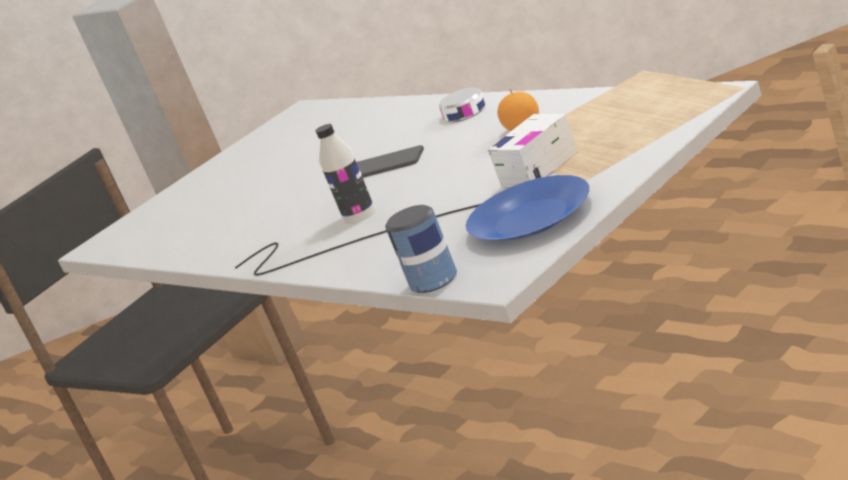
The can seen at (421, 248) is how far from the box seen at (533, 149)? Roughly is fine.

1 foot

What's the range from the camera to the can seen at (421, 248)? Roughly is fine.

7 feet

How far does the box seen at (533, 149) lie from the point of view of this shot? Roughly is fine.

7 feet

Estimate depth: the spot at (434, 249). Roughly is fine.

7 feet

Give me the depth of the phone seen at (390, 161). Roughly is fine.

9 feet

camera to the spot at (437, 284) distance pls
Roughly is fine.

7 feet

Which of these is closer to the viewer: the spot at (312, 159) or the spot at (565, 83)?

The spot at (312, 159)

